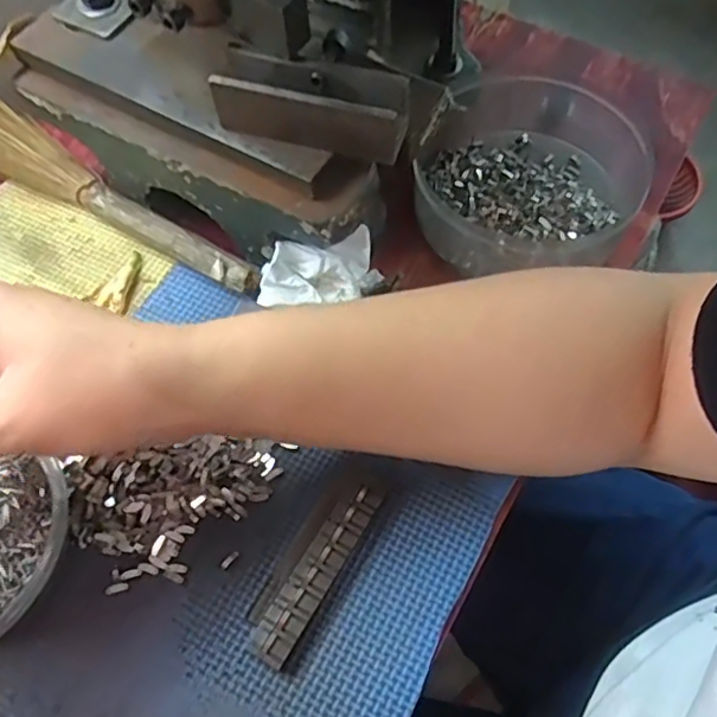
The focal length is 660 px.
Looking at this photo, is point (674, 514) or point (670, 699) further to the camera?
point (674, 514)

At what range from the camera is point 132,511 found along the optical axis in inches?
12.76

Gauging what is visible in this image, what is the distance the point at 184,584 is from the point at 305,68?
0.252m

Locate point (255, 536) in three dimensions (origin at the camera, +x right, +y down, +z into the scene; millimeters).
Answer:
(-50, 88, 322)

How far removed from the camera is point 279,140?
0.341m

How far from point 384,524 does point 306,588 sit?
0.161ft

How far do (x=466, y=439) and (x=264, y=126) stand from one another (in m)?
0.181

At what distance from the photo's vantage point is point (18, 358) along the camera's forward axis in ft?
0.786

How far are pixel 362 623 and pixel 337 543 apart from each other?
1.53 inches

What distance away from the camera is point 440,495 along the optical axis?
32.7 centimetres

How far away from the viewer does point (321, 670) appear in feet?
0.953

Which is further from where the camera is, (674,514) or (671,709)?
(674,514)

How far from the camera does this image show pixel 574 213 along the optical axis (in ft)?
1.362

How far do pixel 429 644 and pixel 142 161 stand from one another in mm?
294

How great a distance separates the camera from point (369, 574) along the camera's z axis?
310 millimetres

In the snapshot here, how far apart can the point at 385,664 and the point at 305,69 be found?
0.922 ft

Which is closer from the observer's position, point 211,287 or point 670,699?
point 670,699

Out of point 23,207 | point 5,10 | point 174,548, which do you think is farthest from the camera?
point 5,10

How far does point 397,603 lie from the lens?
11.97 inches

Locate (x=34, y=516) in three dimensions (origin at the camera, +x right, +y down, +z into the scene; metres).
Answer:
(-0.144, 0.071, 0.301)

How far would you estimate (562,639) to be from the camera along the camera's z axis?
0.442 m

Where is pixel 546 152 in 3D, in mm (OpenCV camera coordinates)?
(126, -136, 446)

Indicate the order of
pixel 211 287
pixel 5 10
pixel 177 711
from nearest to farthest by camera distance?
pixel 177 711
pixel 211 287
pixel 5 10
